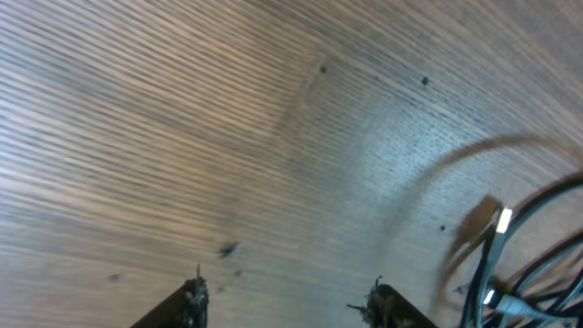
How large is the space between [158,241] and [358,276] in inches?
4.28

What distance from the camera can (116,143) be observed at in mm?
129

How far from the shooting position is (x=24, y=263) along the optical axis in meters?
0.141

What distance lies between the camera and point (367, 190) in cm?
17.0

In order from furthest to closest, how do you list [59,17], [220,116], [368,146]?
[368,146]
[220,116]
[59,17]

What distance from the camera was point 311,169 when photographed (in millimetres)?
156

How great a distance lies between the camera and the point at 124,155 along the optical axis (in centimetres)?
13.2

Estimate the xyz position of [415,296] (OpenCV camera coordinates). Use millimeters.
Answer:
(78, 83, 219)

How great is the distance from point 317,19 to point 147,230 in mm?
108

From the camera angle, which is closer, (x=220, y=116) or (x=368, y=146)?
(x=220, y=116)

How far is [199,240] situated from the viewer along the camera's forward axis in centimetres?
15.8

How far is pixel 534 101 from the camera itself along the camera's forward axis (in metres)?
0.171

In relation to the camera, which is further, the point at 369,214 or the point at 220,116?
the point at 369,214

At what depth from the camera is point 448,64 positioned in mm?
150

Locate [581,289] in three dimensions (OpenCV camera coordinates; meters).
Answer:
(0.220, 0.095, 0.262)

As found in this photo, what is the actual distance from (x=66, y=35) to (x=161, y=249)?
90 mm

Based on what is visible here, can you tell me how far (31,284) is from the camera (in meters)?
0.146

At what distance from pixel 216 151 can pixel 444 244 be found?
143 millimetres

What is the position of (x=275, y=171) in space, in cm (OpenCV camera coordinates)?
(-0.7, 0.3, 15.2)

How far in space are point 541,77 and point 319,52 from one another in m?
0.112

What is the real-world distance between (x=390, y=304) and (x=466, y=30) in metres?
0.119

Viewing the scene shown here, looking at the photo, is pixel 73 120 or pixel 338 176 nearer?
pixel 73 120

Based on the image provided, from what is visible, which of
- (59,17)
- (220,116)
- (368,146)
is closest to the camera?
(59,17)
